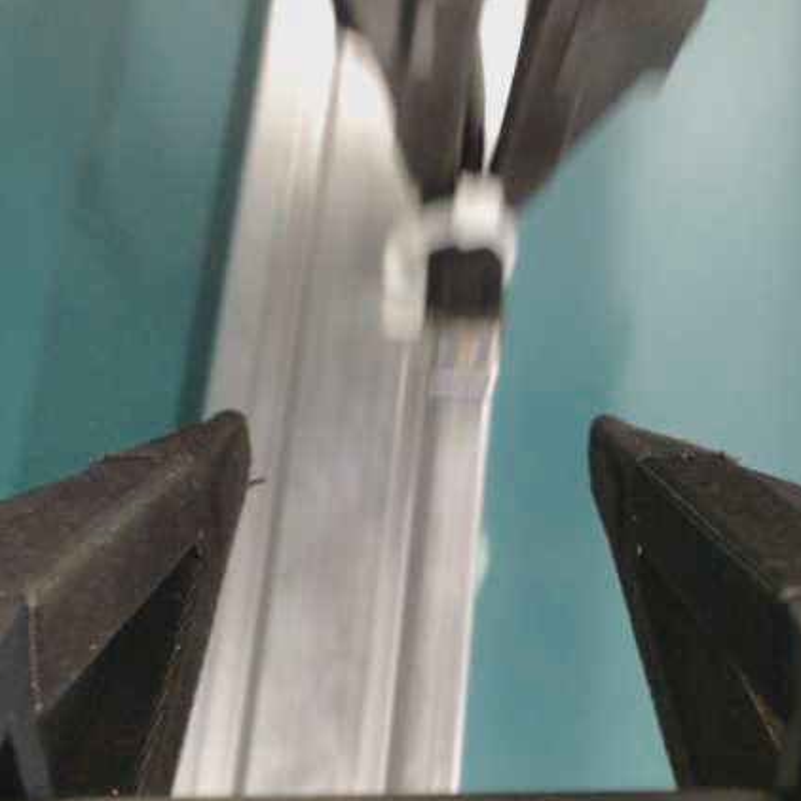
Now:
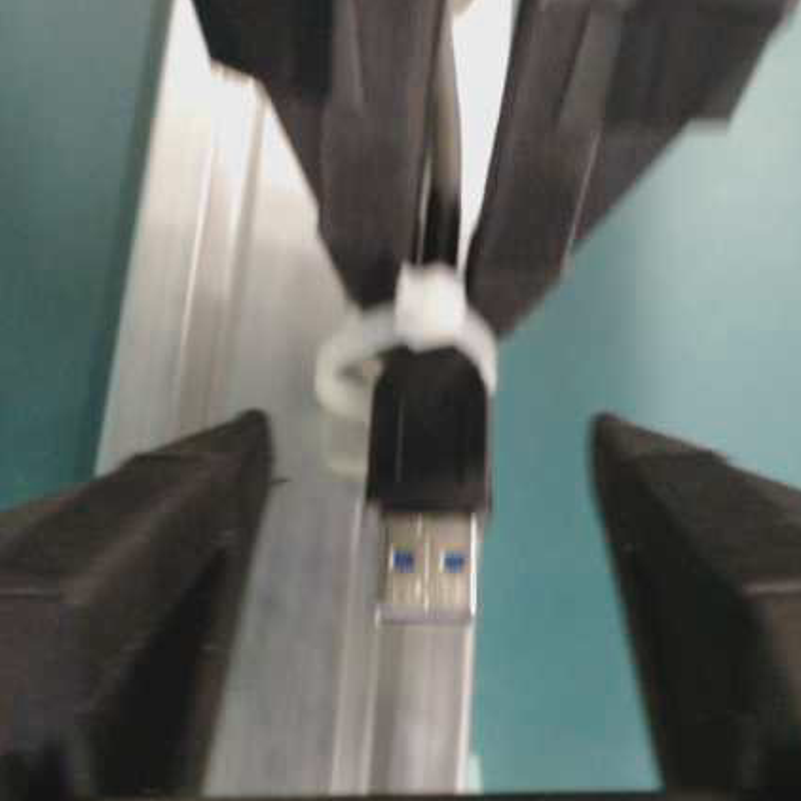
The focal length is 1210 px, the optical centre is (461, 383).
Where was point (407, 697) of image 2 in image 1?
[446, 465]
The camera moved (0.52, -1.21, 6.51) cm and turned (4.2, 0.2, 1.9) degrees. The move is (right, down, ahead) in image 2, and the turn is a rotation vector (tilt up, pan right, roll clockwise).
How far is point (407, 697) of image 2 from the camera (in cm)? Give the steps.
Match in image 1: (446, 465)
Lens distortion: small
Corrected for the turn = (446, 465) rotated by (-4.2, -0.2, -1.9) degrees = (446, 555)
Disparity in y = 555 - 697 = -142 px
Pixels from centre = 555 - 383 = 172 px
Depth = (focal length * move down - pixels from centre * move ahead) / disparity = (1210 * (-1.21) - 172 * 6.51) / (-142) = (-1464.1 - 1119.72) / (-142) = -2583.82 / (-142) = 18.2 cm
